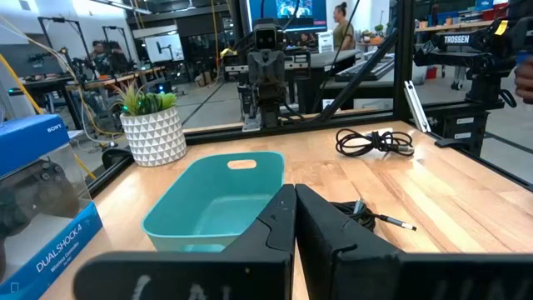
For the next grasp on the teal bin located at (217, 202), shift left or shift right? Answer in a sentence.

Relative to the gripper, the teal bin located at (217, 202) is on the left.

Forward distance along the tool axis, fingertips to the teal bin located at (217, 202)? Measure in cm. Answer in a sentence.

Ignoring sideways offset, the teal bin located at (217, 202) is ahead of the fingertips along the tool axis by 30.0 cm.

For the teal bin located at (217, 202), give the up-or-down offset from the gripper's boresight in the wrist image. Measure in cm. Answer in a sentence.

In the gripper's frame, the teal bin located at (217, 202) sits relative to its pointing line, up or down, at 17.8 cm down.

